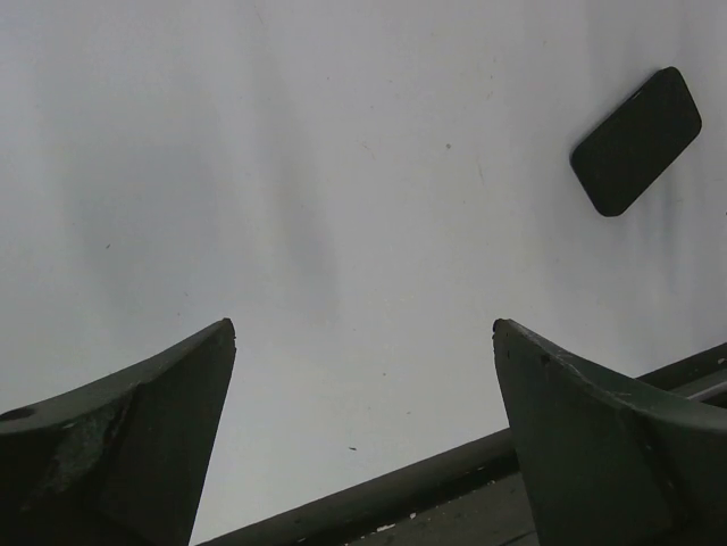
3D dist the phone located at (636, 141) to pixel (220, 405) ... 0.44 metres
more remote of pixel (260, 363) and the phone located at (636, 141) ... the phone located at (636, 141)
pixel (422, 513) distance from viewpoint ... 0.36 metres
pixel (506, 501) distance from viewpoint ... 0.39 metres
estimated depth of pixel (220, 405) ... 0.14 metres
